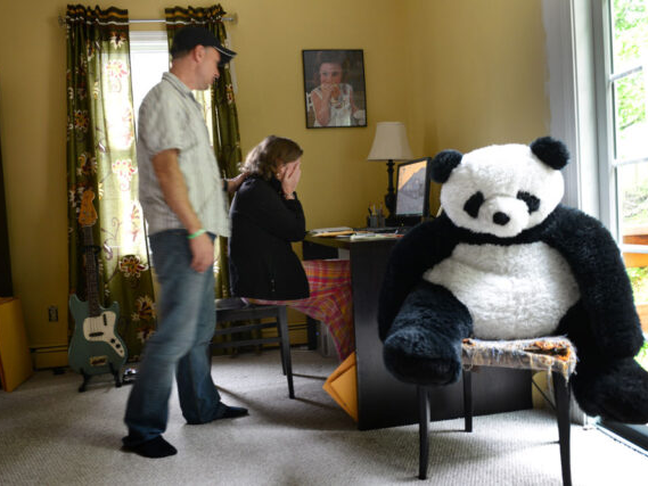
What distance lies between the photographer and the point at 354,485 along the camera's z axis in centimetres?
154

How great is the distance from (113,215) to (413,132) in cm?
181

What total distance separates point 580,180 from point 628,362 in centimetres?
67

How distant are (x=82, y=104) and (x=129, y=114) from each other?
25cm

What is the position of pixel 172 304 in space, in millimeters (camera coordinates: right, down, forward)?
(-456, 185, 1652)

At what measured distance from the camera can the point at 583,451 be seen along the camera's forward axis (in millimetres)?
1659

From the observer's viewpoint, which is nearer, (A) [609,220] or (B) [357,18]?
(A) [609,220]

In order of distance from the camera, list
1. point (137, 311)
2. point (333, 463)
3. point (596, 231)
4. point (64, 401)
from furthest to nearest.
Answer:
point (137, 311) > point (64, 401) > point (333, 463) > point (596, 231)

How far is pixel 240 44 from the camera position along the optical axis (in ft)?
10.5

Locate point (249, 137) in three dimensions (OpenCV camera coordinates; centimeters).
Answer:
(-44, -63, 326)

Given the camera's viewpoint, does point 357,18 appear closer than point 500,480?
No

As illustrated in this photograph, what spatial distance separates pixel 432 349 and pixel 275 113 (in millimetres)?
2308

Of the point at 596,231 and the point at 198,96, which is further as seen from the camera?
the point at 198,96

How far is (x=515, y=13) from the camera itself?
2035 mm

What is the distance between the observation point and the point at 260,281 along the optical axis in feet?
7.12

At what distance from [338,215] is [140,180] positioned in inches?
69.8

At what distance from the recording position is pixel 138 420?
1698 mm

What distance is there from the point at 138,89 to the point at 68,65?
15.2 inches

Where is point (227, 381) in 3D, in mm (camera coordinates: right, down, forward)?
(-463, 664, 2626)

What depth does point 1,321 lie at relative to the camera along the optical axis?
2.71m

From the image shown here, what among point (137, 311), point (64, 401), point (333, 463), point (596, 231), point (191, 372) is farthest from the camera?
point (137, 311)

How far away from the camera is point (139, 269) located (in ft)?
10.2

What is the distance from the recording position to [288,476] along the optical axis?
5.30 feet
